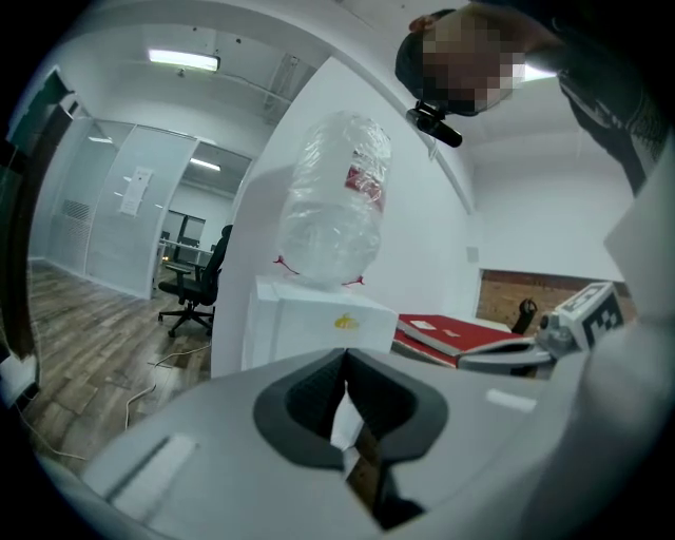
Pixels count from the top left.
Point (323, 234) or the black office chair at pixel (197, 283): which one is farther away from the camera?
black office chair at pixel (197, 283)
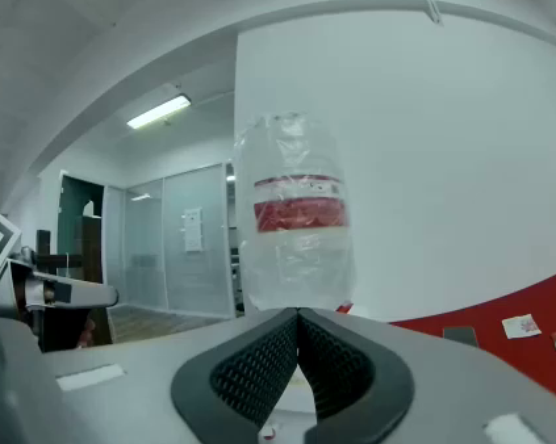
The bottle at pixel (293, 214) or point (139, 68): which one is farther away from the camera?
point (139, 68)
